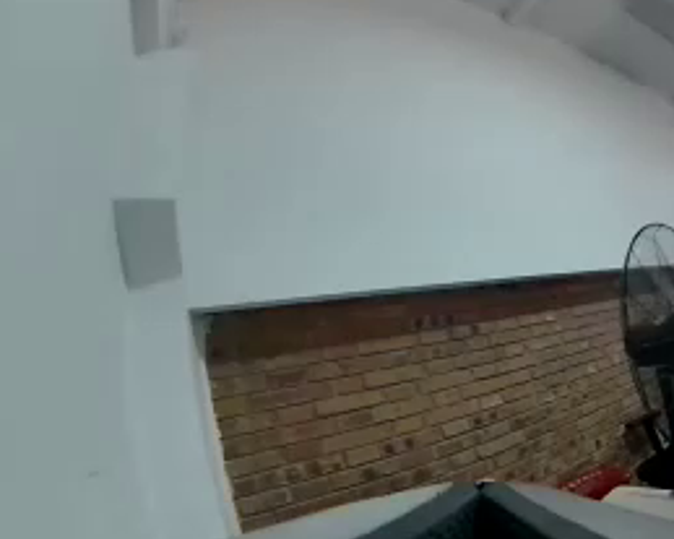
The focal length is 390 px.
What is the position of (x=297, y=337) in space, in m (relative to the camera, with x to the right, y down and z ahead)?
(-0.130, 0.218, 1.310)

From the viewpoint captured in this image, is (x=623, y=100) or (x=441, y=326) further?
(x=623, y=100)

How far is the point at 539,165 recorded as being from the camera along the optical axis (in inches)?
67.39

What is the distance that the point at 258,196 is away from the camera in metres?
1.268

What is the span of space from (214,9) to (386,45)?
73.5 cm

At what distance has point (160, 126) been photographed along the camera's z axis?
1.066 metres

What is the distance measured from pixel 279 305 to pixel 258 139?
0.549m

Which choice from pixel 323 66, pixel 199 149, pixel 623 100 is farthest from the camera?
pixel 623 100

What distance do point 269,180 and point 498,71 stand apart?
1.425m

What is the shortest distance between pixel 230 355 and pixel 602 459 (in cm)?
163.0

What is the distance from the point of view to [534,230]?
155.4cm

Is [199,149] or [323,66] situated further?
[323,66]

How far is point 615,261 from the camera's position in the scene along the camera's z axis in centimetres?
166.4

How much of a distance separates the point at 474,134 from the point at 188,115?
1146mm

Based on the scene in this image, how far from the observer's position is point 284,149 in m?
1.347

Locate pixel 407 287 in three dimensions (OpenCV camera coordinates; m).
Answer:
(0.231, 0.061, 1.314)

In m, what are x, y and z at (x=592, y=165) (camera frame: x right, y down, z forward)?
(1.397, -0.626, 1.868)

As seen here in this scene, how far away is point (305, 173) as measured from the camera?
1340 millimetres

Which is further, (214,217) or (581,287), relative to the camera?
(581,287)

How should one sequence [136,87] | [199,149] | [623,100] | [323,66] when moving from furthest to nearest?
[623,100], [323,66], [199,149], [136,87]

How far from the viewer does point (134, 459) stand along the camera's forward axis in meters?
0.841

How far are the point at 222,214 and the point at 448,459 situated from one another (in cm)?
109.9

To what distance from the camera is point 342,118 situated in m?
1.455
